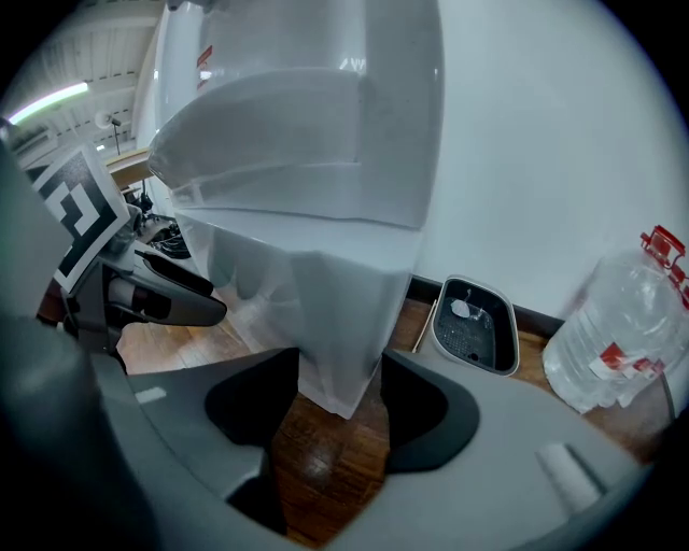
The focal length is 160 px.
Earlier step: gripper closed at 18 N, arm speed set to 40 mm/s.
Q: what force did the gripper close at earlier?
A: It closed at 18 N.
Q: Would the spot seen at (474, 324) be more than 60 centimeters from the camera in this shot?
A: no
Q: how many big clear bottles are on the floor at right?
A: There is one big clear bottle.
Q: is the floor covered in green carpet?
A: No, it's brown and wood-look.
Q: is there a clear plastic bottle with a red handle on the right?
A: Yes, there is.
